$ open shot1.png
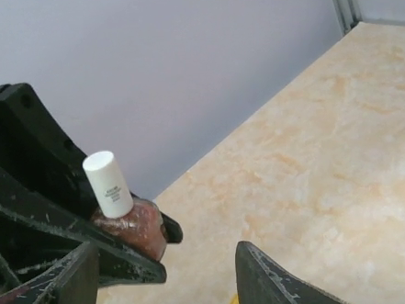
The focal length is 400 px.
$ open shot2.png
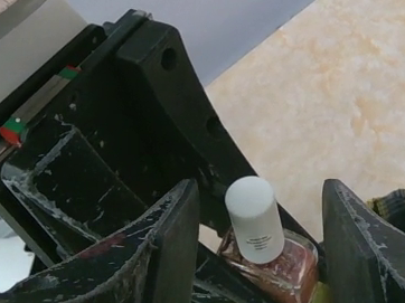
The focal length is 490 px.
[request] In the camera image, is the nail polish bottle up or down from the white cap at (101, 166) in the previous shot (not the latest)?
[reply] Down.
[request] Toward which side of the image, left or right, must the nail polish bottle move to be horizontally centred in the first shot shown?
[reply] Right.
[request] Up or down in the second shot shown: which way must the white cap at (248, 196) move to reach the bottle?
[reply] Down.
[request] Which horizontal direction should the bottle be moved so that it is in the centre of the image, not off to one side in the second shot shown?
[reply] Left.
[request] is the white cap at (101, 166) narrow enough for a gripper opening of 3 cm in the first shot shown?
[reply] Yep.
